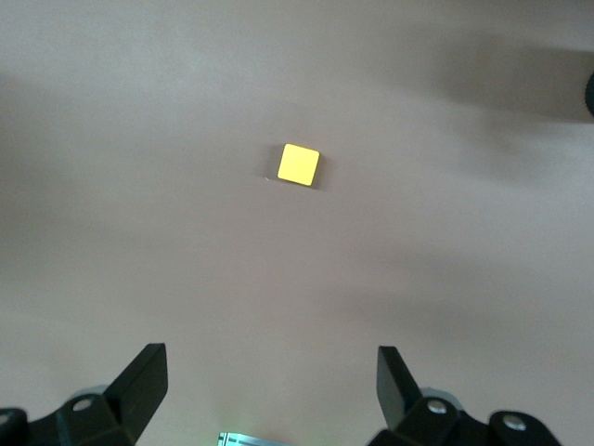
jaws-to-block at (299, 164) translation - 1.4 cm right, 10.3 cm up, 36.2 cm forward.
